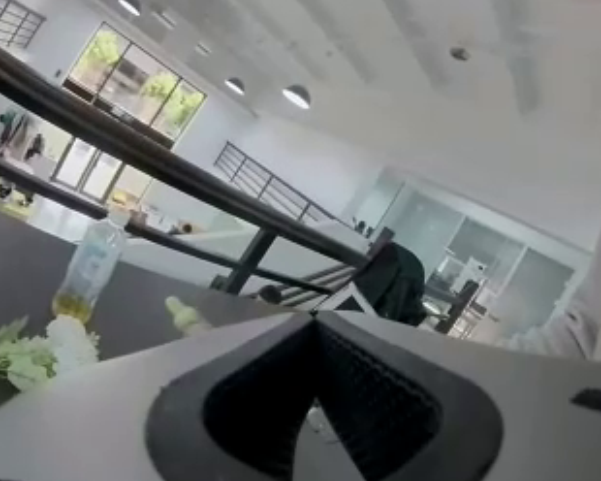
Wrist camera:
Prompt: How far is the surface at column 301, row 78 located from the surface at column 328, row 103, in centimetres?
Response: 91.7 cm

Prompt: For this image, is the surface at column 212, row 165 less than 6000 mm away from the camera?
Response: No

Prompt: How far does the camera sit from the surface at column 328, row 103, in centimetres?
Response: 598.7 cm

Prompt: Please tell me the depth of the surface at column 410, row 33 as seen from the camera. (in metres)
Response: 3.085 m

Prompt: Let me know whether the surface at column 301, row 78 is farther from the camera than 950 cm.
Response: No

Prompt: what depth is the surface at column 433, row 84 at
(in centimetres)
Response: 389.9 cm

